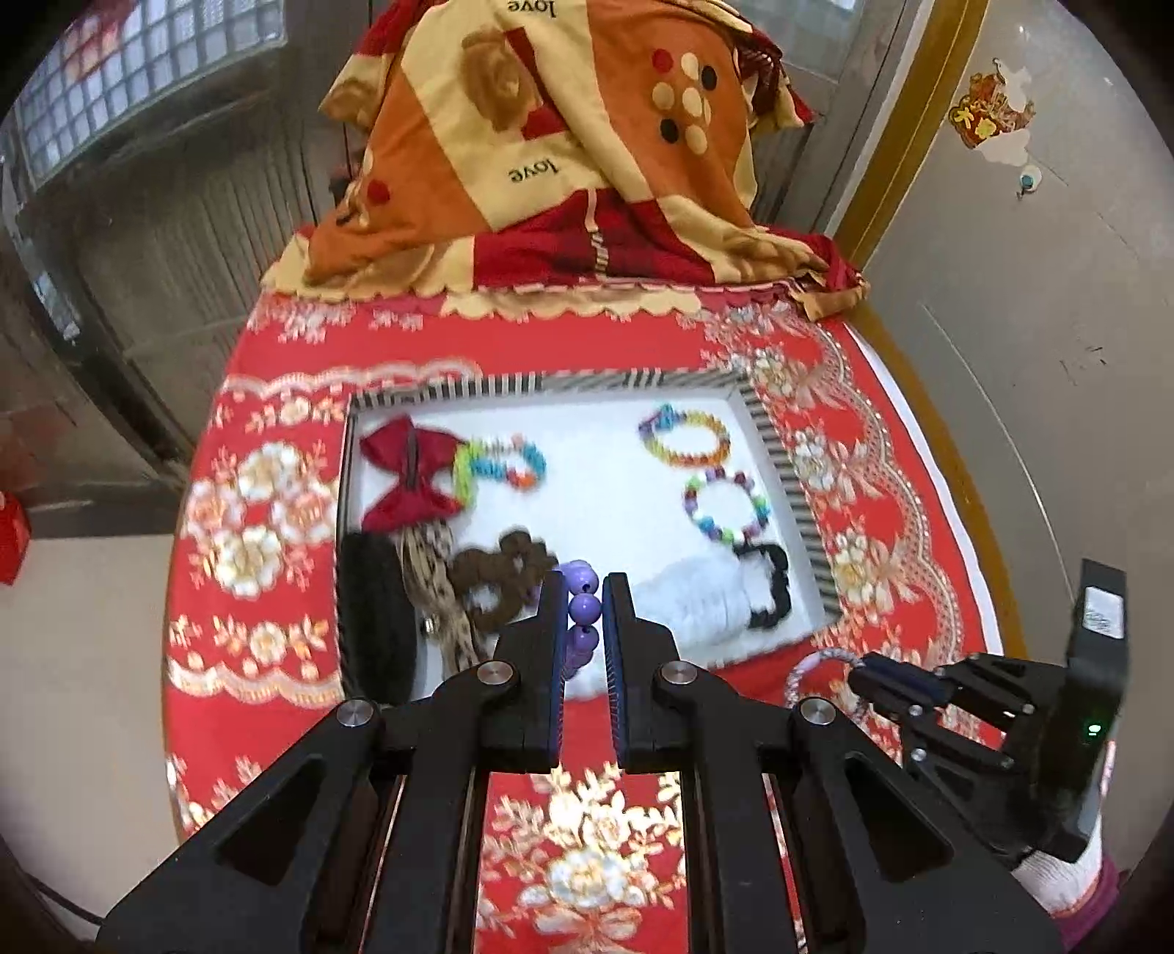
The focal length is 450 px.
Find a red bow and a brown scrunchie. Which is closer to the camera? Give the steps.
Red bow: at (401, 448), depth ≈ 30.8 cm
Brown scrunchie: at (511, 571), depth ≈ 27.5 cm
Compare the depths: 27.5 < 30.8
Closer: brown scrunchie
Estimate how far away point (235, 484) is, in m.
0.29
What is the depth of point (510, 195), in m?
0.44
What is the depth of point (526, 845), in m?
0.21
